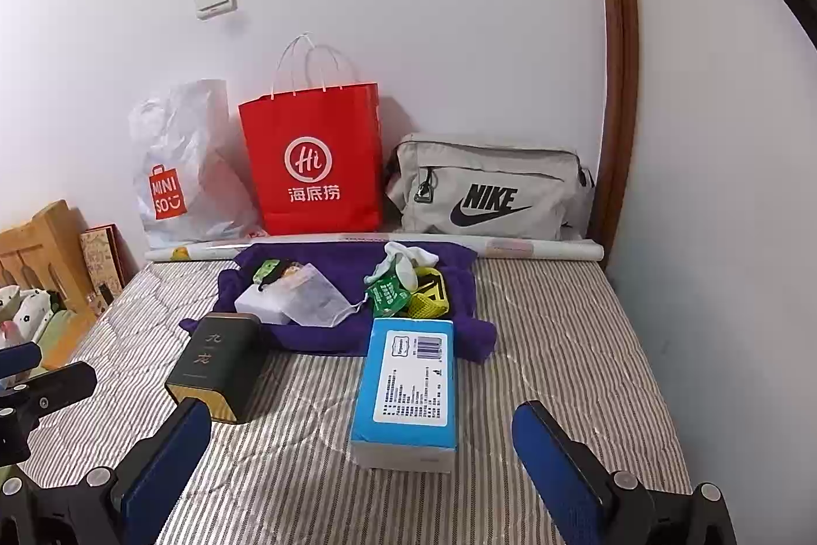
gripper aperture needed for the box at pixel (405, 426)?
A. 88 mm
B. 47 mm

A.

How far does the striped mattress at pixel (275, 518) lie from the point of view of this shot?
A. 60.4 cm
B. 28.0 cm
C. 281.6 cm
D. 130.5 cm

B.

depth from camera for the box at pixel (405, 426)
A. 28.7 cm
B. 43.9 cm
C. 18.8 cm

A.

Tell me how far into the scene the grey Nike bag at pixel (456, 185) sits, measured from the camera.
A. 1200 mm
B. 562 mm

B.

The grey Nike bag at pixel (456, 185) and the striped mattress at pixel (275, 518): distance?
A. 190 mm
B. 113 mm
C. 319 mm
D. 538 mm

D.

